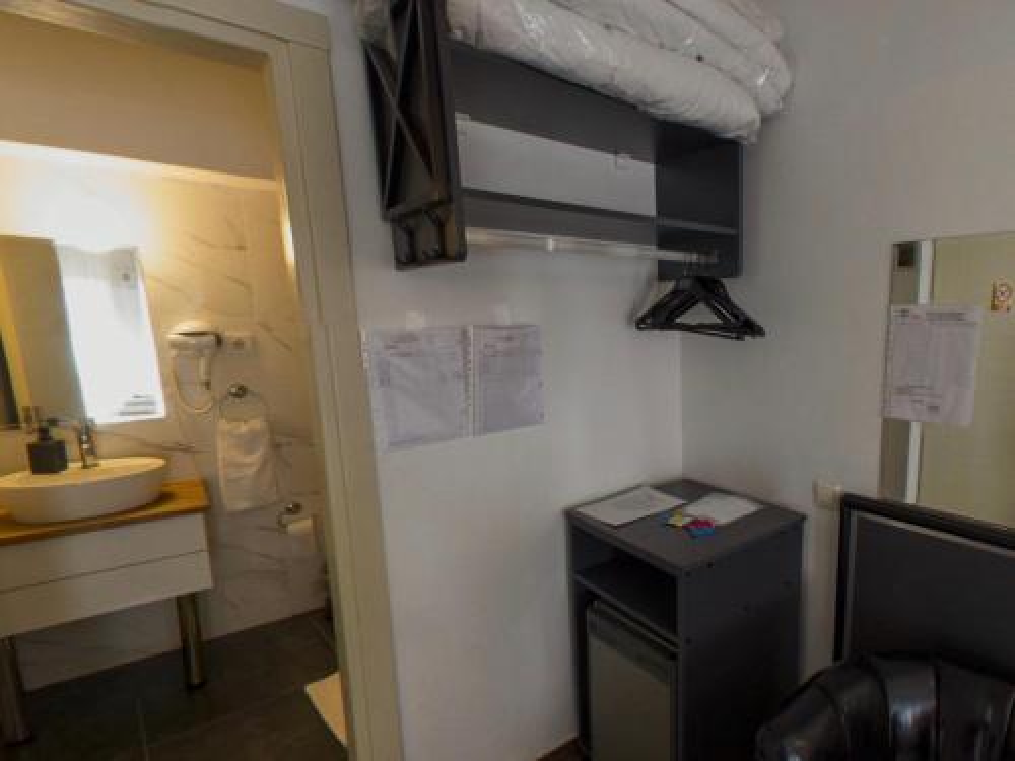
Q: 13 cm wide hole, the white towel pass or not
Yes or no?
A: No
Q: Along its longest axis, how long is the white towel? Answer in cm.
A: 35 cm
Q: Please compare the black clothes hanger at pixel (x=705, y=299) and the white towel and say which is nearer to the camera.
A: The black clothes hanger
